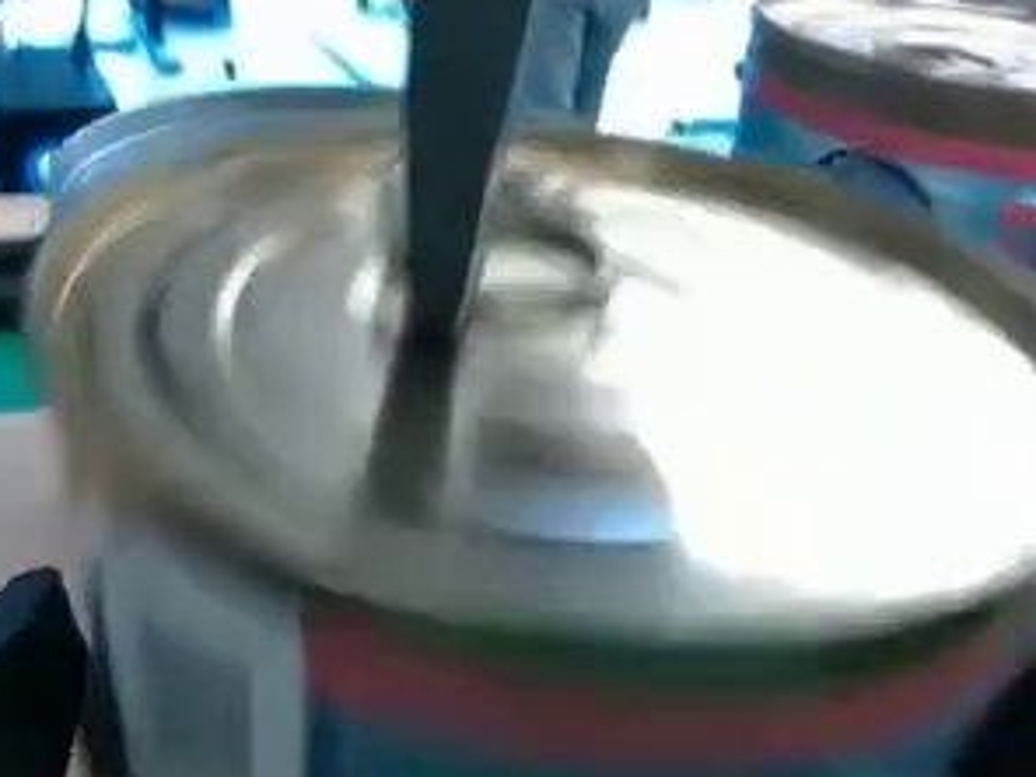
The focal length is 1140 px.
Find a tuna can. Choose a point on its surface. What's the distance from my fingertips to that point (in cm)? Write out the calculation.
Where the fingertips would meet: at (535, 655), depth ≈ 10.9 cm
Tuna can: at (561, 621), depth ≈ 6.8 cm
Ahead = object depth − fingertip depth = 6.8 − 10.9 = -4.1 cm
Right of the fingertips ≈ -0.2 cm
Down from the fingertips ≈ -0.9 cm
Straight-line distance = √(ahead² + right² + down²) = √((-4.1)² + (-0.2)² + (-0.9)²) = 4.2 cm
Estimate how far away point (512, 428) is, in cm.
8.6
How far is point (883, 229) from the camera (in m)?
0.110
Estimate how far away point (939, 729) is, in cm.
7.7
